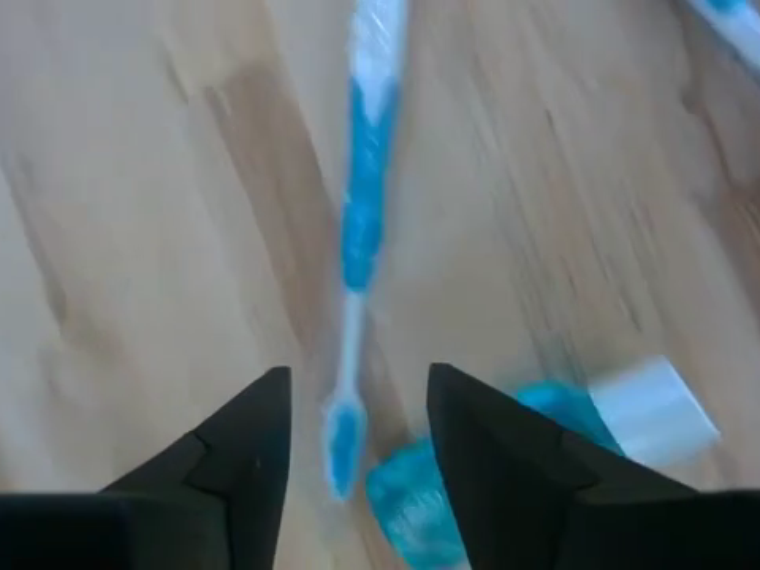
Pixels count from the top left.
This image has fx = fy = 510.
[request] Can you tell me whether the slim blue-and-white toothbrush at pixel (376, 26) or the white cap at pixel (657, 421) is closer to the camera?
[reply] The white cap is closest.
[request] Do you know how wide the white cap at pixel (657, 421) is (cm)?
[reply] About 2.2 cm, judging by the image.
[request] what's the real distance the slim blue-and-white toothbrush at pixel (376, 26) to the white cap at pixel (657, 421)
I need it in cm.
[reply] 12.8 cm or so.
